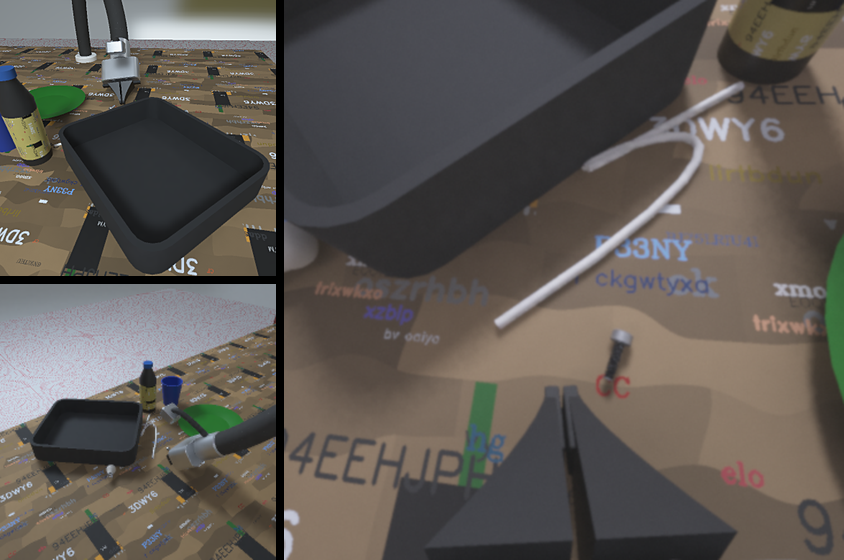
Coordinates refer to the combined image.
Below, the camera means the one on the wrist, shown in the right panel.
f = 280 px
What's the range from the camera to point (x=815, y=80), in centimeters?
Approximately 18.4 cm.
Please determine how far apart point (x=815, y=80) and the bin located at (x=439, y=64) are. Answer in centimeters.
Approximately 25.0 cm.
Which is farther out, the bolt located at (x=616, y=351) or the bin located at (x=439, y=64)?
The bin.
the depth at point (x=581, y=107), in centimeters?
Approximately 12.5 cm.
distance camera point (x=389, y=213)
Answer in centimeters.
Approximately 9.7 cm.
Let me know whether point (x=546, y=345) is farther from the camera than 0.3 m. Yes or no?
No.
